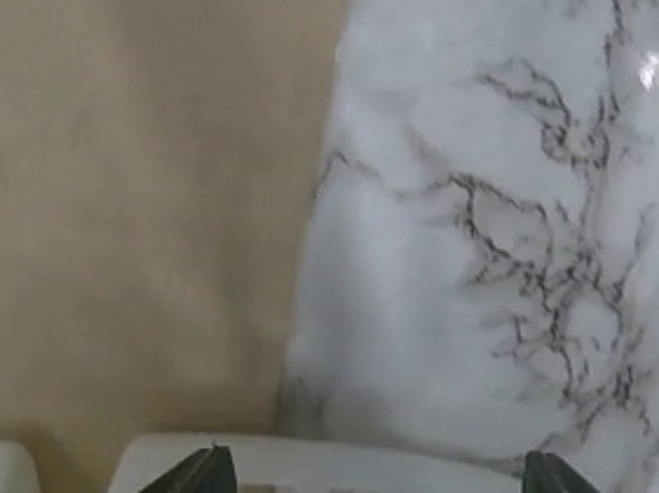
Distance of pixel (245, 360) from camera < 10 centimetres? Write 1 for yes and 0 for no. 0
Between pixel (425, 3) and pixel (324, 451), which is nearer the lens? pixel (425, 3)
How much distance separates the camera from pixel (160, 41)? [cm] 18.7
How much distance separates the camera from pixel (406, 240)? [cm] 21.4
